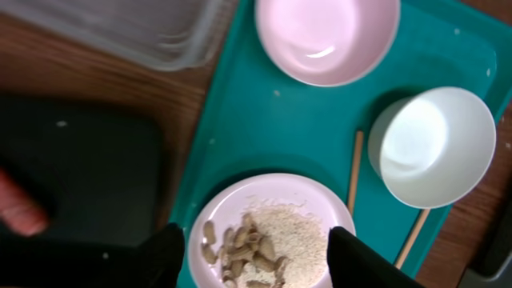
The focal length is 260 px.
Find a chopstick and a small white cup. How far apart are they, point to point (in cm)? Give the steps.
Chopstick: pixel (424, 214), depth ≈ 30.9 cm
Small white cup: pixel (433, 138), depth ≈ 28.9 cm
Difference in the image plane ≈ 9.1 cm
Depth difference = 30.9 − 28.9 = 2.0 cm
Distance = √(difference in the image plane² + depth difference²) = √(9.1² + 2.0²) = 9.3 cm
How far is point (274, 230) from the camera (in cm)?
29.0
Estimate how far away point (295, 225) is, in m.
0.293
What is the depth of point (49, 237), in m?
0.280
